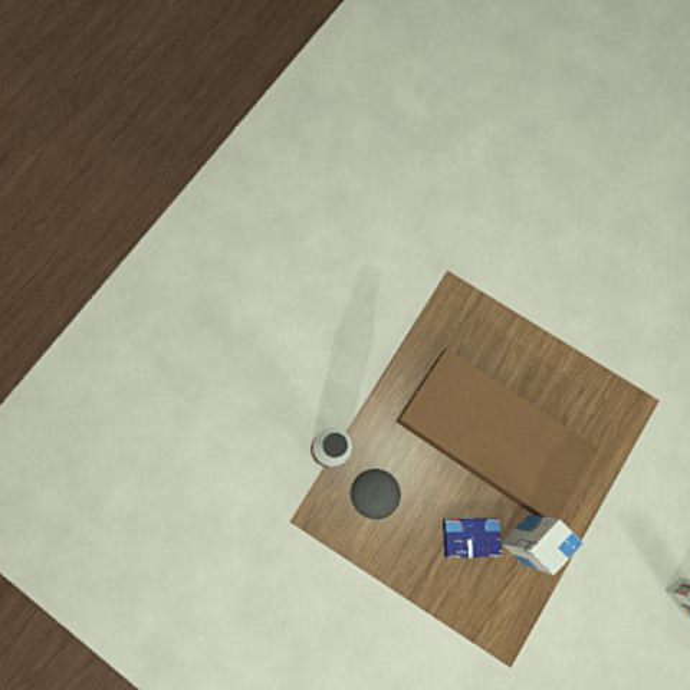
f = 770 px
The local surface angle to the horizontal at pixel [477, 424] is 0°.
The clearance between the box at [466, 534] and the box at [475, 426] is 3.2 cm.
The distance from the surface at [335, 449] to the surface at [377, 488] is 10.6 cm.
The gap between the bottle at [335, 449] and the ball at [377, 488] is 2.7 cm.
